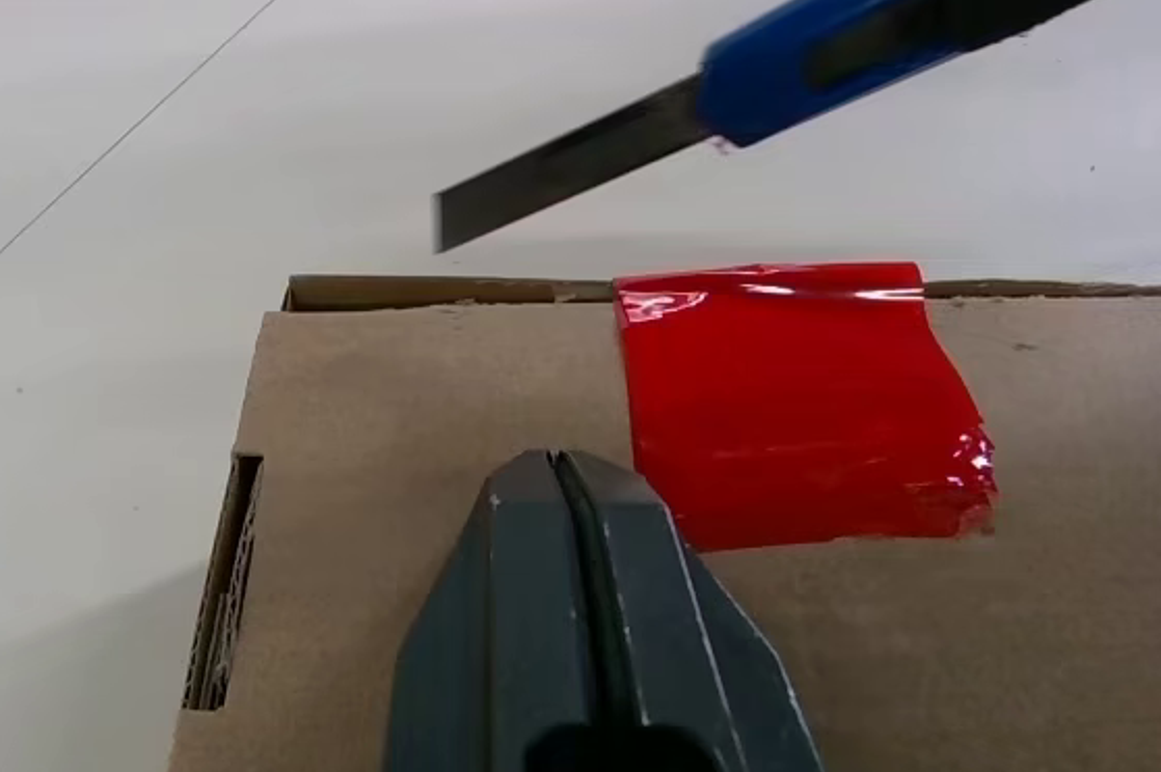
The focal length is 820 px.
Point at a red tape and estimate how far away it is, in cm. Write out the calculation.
Location: (802, 411)
Edge pixels: (631, 413), (969, 395)
Apparent size = sqrt((969 - 631)^2 + (413 - 395)^2) = 338 px
Real size ≈ 4.6 cm
Distance = focal length * real size / apparent size = 820 * 4.6 / 338 = 11.2 cm
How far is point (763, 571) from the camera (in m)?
0.096
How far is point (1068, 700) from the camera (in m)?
0.084
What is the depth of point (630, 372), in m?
0.116
